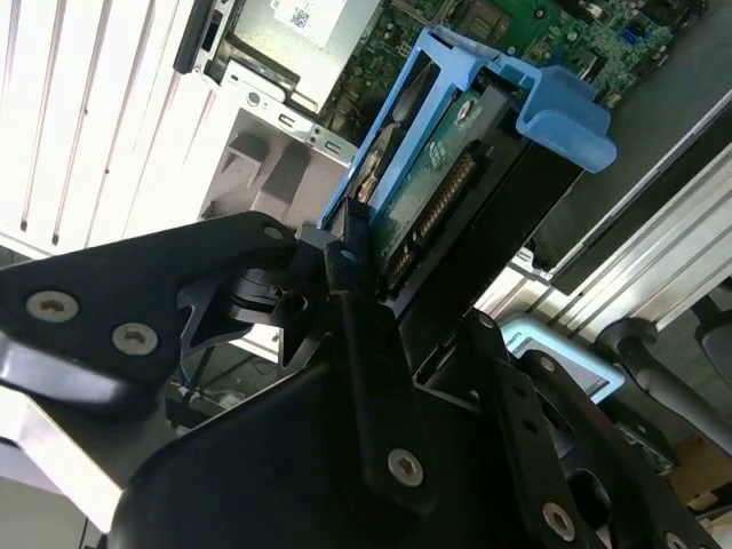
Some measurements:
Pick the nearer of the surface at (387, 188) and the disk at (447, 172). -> The disk at (447, 172).
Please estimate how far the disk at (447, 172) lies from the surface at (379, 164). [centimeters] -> 6.0 cm.
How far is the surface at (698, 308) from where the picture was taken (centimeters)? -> 84.8 cm.
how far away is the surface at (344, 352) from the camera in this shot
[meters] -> 0.082 m.
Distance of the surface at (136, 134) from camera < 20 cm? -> No.
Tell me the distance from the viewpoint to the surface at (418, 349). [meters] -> 0.124 m.
